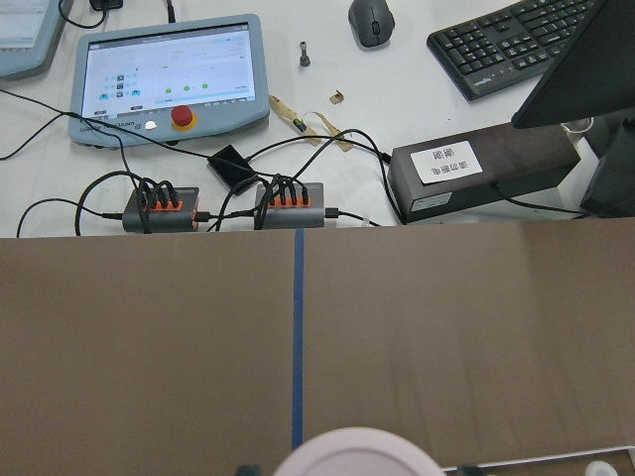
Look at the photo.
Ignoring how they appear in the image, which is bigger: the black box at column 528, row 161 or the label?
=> The black box.
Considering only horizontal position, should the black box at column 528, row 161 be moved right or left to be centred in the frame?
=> Left.
